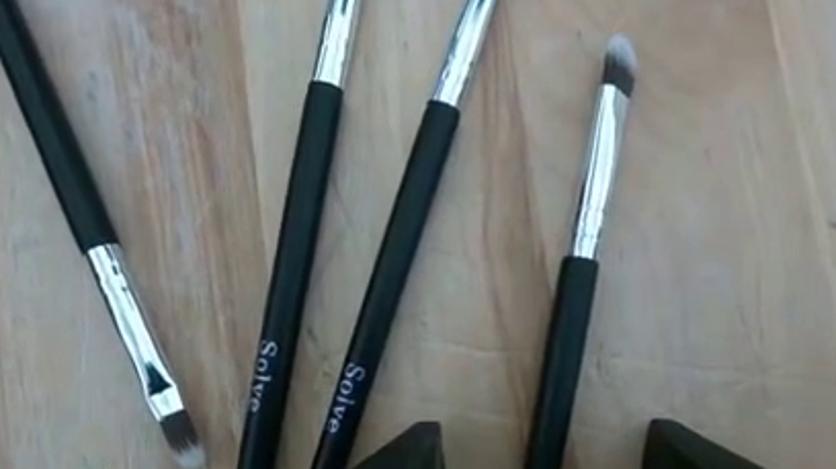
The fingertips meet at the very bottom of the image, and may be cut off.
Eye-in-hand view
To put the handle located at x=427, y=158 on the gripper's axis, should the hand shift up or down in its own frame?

Up.

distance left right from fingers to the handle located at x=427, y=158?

18 mm left.

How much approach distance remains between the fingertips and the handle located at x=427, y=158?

19 mm.

